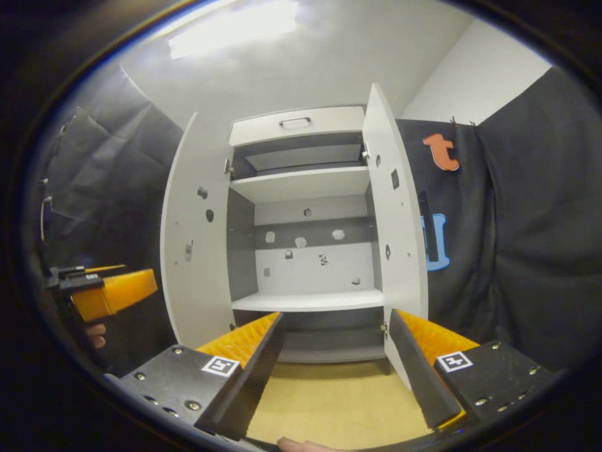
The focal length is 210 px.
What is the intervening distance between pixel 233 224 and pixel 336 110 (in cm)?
61.9

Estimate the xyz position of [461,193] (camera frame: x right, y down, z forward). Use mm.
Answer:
(839, -211, 804)

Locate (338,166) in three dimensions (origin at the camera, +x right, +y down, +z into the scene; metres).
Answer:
(0.163, -0.310, 0.875)

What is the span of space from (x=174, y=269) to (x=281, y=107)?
2.503m

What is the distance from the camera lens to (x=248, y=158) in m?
0.792

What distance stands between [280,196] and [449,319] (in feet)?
3.770

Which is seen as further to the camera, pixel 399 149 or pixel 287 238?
pixel 287 238

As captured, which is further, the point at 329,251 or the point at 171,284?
the point at 329,251

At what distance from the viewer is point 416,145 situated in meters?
0.911

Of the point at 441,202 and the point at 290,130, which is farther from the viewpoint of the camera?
the point at 441,202

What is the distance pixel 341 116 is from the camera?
0.636 metres

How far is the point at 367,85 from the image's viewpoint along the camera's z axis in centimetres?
169.8

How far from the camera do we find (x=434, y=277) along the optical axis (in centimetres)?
81.5

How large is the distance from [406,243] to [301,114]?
25.57 inches

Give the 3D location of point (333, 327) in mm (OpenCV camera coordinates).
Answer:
(135, 534, 818)

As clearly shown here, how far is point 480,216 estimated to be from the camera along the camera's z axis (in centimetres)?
73.4

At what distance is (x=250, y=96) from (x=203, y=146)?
2019 mm

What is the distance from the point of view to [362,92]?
184.7 cm

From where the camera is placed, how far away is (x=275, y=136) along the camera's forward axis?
2.136 feet

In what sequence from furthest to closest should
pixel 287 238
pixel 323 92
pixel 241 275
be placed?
pixel 323 92, pixel 287 238, pixel 241 275

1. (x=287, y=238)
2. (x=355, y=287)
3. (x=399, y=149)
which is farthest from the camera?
(x=287, y=238)

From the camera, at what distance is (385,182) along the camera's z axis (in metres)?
0.426

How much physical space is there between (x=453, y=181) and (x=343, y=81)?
5.995ft
